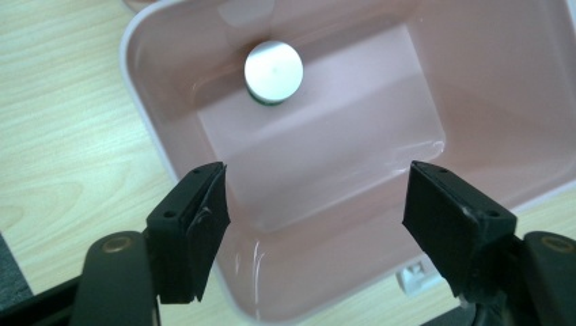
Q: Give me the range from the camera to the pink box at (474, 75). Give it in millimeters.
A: The depth is 232 millimetres.
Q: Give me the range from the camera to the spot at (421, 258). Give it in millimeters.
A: The depth is 151 millimetres.
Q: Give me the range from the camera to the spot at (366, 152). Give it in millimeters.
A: The depth is 273 millimetres.
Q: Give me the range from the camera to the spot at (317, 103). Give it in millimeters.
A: The depth is 264 millimetres.
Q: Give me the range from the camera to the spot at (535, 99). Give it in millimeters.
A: The depth is 195 millimetres.
